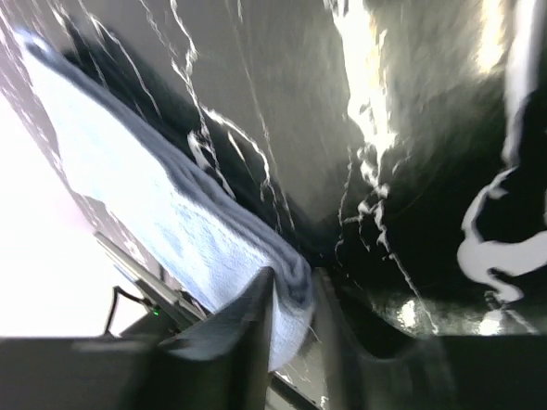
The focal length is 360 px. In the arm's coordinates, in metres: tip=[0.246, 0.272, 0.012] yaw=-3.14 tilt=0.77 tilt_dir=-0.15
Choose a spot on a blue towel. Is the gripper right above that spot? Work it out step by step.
Blue towel: at (207, 240)
Spot straight below the gripper: (296, 273)
Error right in the picture ≈ -0.050 m
Error up in the picture ≈ -0.008 m (measured in the arm's xy plane; from this camera angle, the point appears above the landing spot)
Picture right, in the arm's axes = (cos(yaw), sin(yaw)) = (cos(-3.14), sin(-3.14)) = (-1.000, -0.002)
Picture up, in the arm's axes = (-sin(yaw), cos(yaw)) = (0.002, -1.000)
Move = error right × picture right + error up × picture up = -0.050 × (-1.000, -0.002) + (-0.008) × (0.002, -1.000) = (0.050, 0.008) m
Goal = tip + move = (0.246, 0.272) + (0.050, 0.008) = (0.296, 0.280) m
Distance to move = √(0.050² + 0.008²) = 0.051 m
Lined up (within 0.02 m)? 0.051 ≥ 0.02, so no
